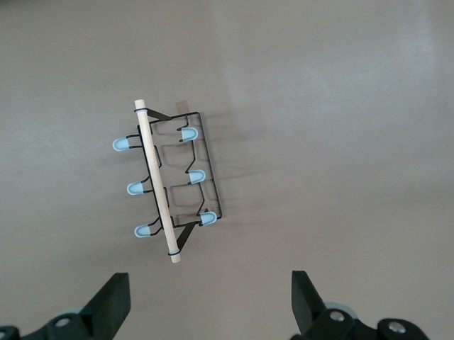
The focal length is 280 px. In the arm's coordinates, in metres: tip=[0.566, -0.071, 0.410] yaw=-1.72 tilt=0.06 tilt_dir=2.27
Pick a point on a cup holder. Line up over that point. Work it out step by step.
Cup holder: pixel (158, 184)
Spot straight below the gripper: (232, 176)
Offset right in the image: about -0.104 m
Offset up in the image: about 0.015 m (measured parallel to the ground, though from here the point appears below the landing spot)
Image right, in the arm's axes = (cos(yaw), sin(yaw)) = (cos(-1.72), sin(-1.72)) = (-0.149, -0.989)
Image up, in the arm's axes = (-sin(yaw), cos(yaw)) = (0.989, -0.149)
Move = offset right * image right + offset up * image up = -0.104 * (-0.149, -0.989) + 0.015 * (0.989, -0.149) = (0.030, 0.101) m
Goal = tip + move = (0.566, -0.071) + (0.030, 0.101) = (0.596, 0.030) m
Distance to move = sqrt(0.030^2 + 0.101^2) = 0.105 m
Lined up before moving (within 0.02 m)? 0.105 >= 0.02, so no
